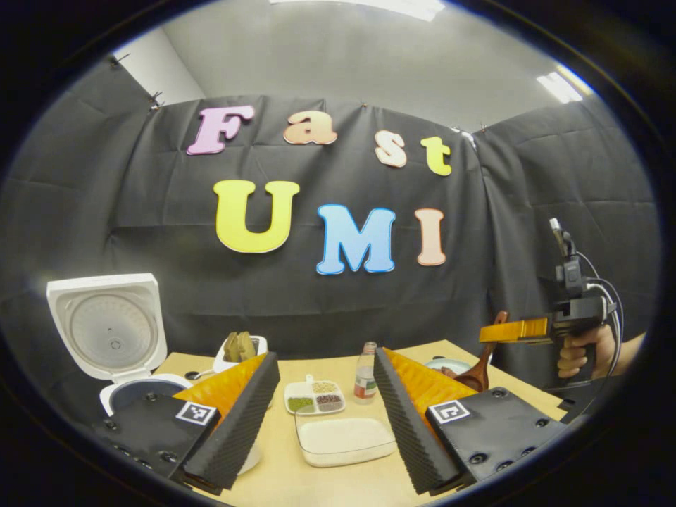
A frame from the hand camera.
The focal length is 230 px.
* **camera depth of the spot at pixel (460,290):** 108.5 cm
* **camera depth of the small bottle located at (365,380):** 49.3 cm
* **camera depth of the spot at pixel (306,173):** 92.2 cm
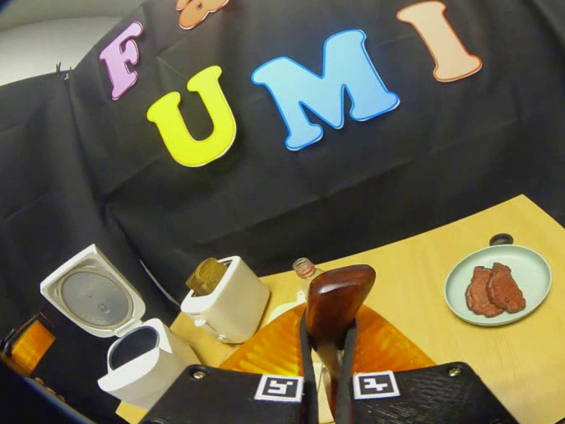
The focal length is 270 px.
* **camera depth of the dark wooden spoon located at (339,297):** 9.5 cm
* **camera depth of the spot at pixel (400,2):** 48.1 cm
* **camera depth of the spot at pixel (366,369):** 7.9 cm
